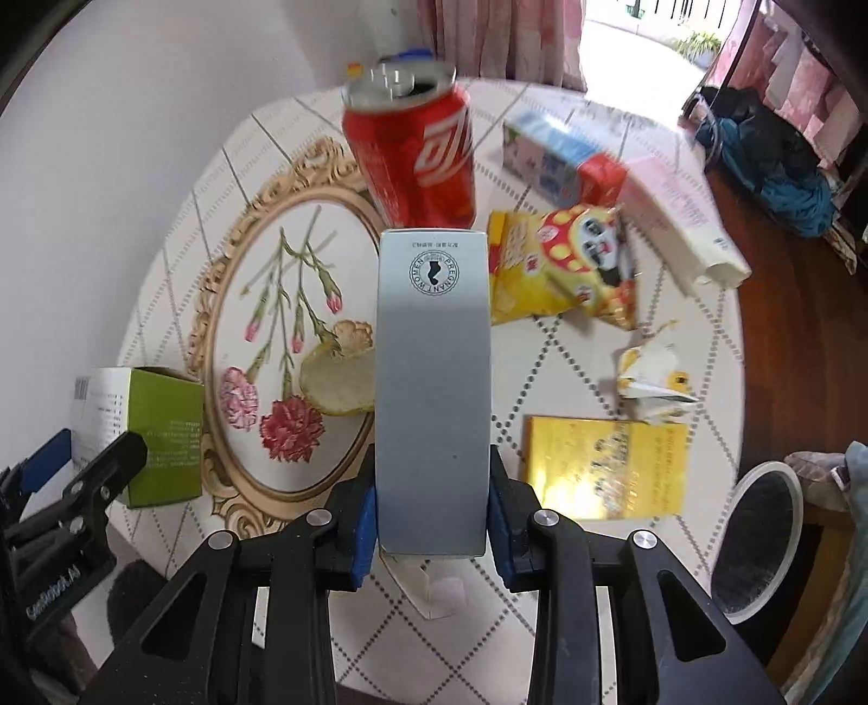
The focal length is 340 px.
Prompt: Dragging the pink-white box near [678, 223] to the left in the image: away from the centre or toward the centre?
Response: Toward the centre

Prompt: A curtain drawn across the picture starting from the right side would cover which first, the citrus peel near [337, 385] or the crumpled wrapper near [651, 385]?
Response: The crumpled wrapper

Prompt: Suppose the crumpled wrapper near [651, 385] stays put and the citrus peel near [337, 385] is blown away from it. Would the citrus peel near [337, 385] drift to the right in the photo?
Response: No

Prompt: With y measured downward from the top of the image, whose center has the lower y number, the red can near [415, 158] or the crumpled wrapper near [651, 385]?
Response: The red can

